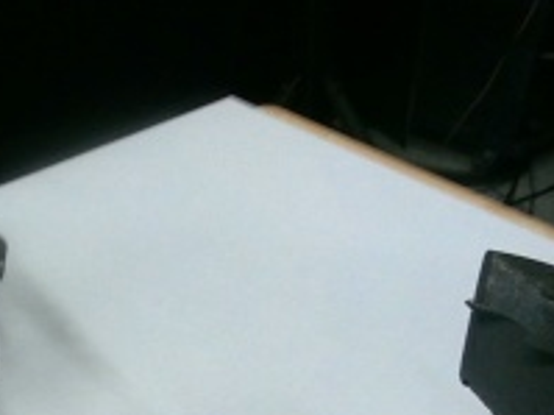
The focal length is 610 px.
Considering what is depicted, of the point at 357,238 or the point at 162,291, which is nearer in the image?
the point at 162,291

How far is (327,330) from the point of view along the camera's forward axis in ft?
1.393

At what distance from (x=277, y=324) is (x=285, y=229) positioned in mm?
116

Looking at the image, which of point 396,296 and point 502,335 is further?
point 396,296

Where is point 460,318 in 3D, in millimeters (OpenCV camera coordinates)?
(123, 77, 437)

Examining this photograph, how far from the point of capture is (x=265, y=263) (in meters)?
0.487

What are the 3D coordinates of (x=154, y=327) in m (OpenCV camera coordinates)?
(-0.088, 0.086, 0.423)

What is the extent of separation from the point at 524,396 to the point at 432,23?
1.578 metres

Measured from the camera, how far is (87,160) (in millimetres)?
629

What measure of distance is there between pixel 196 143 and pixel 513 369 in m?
0.586

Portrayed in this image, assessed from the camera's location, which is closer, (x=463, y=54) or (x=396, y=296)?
(x=396, y=296)

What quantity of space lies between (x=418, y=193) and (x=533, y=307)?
495 millimetres

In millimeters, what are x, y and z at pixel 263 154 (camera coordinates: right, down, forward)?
(-17, -54, 635)

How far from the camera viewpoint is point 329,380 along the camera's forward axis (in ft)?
1.273

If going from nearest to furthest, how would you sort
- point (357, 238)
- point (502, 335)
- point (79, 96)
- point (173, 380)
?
1. point (502, 335)
2. point (173, 380)
3. point (357, 238)
4. point (79, 96)

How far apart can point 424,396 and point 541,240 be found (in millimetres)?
196

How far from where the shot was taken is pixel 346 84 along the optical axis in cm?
173.5

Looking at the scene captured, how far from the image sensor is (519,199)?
1.713 metres

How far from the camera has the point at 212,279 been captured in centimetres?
46.8

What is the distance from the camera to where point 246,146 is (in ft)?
2.137

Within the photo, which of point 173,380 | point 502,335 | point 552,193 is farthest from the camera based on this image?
point 552,193

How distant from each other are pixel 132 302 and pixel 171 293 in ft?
0.100

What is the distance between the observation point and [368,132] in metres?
1.736
